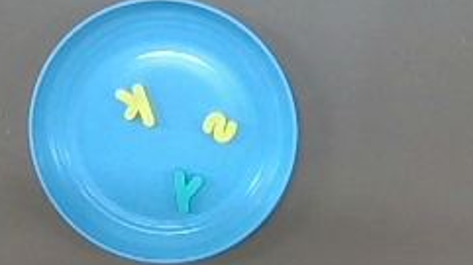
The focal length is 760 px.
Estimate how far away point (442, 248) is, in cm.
60.5
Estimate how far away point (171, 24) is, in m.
0.56
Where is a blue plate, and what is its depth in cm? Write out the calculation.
Position in the image: (161, 112)
Edge pixels: (30, 130), (297, 130)
Span in pixels = 297 - 30 = 267 px
Actual span ≈ 19.8 cm
Distance from the camera = focal length · actual span / span in pixels = 760 · 19.8 / 267 = 56.4 cm
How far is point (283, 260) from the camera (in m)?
0.61
